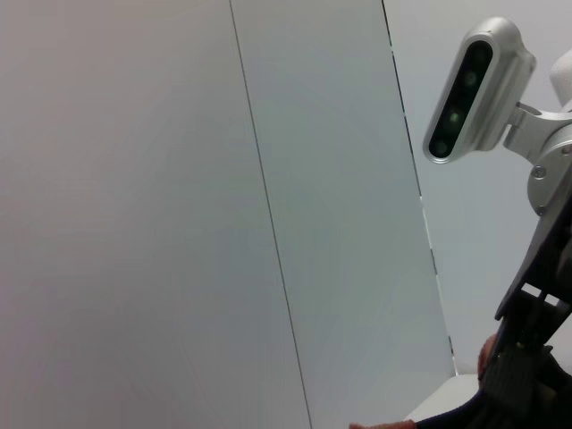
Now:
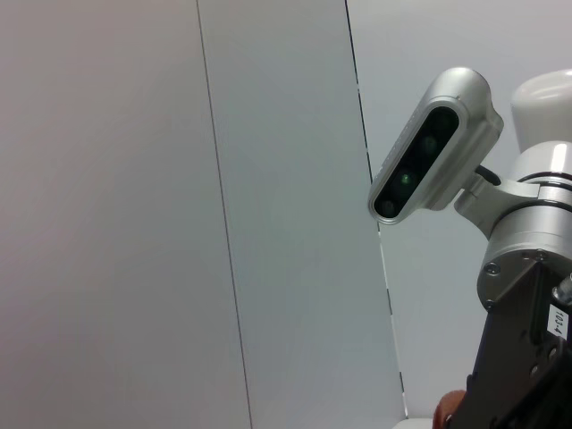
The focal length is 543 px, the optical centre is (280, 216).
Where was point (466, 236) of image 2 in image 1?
[510, 196]
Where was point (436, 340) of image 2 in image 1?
[483, 302]
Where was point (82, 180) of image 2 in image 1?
[132, 161]
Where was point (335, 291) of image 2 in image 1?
[379, 258]
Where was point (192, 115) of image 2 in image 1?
[230, 92]
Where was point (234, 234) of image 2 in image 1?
[277, 206]
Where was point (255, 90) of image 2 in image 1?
[289, 63]
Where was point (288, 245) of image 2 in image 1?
[330, 214]
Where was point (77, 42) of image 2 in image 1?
[117, 28]
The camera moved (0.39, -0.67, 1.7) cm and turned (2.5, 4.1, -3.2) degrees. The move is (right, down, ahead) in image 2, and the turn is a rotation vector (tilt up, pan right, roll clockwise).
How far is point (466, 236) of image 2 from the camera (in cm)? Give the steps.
Match in image 1: (510, 196)
Lens distortion: small
With the camera's turn undone = (510, 196) rotated by (-2.5, -4.1, 3.2) degrees = (466, 231)
Disparity in y = 231 - 236 = -5 px, too small to triangulate
Depth by eye ≈ 90.5 cm
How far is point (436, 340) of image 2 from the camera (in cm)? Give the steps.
Match in image 1: (483, 302)
Lens distortion: small
With the camera's turn undone = (483, 302) rotated by (-2.5, -4.1, 3.2) degrees = (436, 334)
Disparity in y = 334 - 340 = -6 px, too small to triangulate
Depth by eye ≈ 93.6 cm
